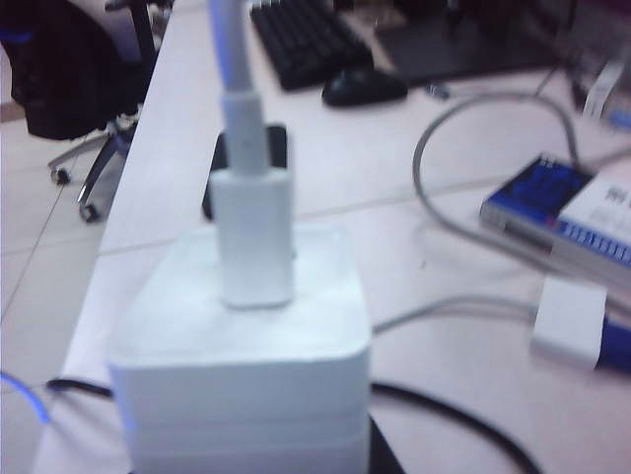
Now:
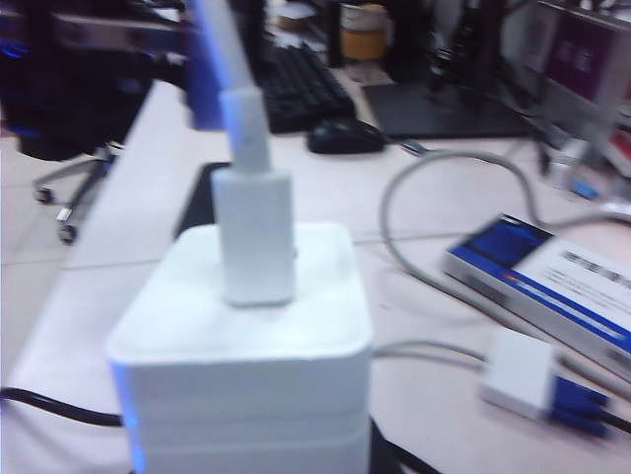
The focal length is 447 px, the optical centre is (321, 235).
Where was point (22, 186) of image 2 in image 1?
[39, 169]
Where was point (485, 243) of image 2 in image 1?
[525, 189]
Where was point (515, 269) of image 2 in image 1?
[559, 213]
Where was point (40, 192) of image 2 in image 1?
[57, 173]
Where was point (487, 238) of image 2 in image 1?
[527, 183]
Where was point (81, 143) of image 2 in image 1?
[91, 120]
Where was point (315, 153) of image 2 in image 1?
[332, 107]
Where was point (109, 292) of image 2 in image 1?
[144, 273]
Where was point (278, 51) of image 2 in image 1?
[283, 1]
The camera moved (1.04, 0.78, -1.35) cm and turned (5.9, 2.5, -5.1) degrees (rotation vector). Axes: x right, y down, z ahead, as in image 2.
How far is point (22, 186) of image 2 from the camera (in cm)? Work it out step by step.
Match in image 1: (39, 169)
Lens distortion: small
Corrected for the turn = (39, 169) rotated by (-5.9, -2.5, 5.1) degrees = (20, 188)
Shift in x = 20 - 22 = -2 px, too small to triangulate
Depth ≈ 211.6 cm
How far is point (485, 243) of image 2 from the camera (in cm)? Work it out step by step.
Match in image 1: (525, 189)
Lens distortion: small
Corrected for the turn = (525, 189) rotated by (-5.9, -2.5, 5.1) degrees = (502, 253)
Shift in x = 502 - 485 = 17 px
Pixels from centre = 502 - 321 = 181 px
Depth = (focal length · move right - pixels from centre · move ahead) / shift = (447 · 1.04 - 181 · (-1.35)) / 17 = (464.88 - (-244.35)) / 17 = 709.23 / 17 = 41.7 cm
